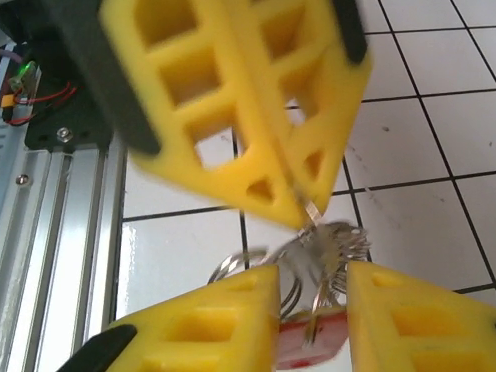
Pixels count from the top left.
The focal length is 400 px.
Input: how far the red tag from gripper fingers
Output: Something like 2.6 cm.
